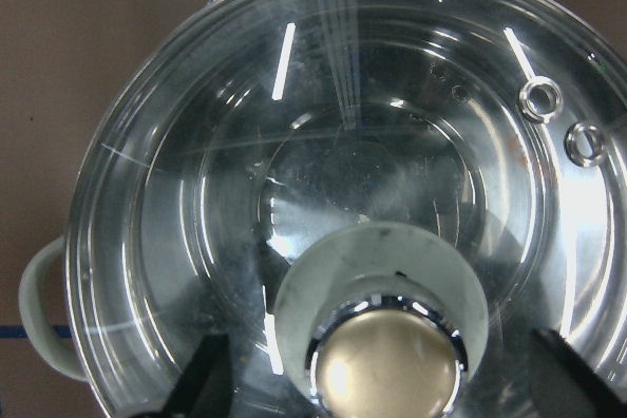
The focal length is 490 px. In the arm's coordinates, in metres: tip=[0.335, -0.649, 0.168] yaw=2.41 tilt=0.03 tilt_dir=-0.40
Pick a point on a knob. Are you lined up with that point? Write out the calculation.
Knob: pixel (384, 369)
Going straight down, the gripper lands at: (376, 341)
Gap right in the image ≈ 0.002 m
Gap up in the image ≈ 0.006 m (measured parallel to the ground, though from here the point appears below the landing spot)
Image right, in the arm's axes = (cos(yaw), sin(yaw)) = (cos(2.41), sin(2.41)) = (-0.744, 0.668)
Image up, in the arm's axes = (-sin(yaw), cos(yaw)) = (-0.668, -0.744)
Move = gap right × image right + gap up × image up = 0.002 × (-0.744, 0.668) + 0.006 × (-0.668, -0.744) = (-0.005, -0.003) m
Goal = tip + move = (0.335, -0.649) + (-0.005, -0.003) = (0.330, -0.652) m
Length of the move = √((-0.005)² + (-0.003)²) = 0.006 m
Lined up (within 0.02 m)? 0.006 < 0.02, so yes
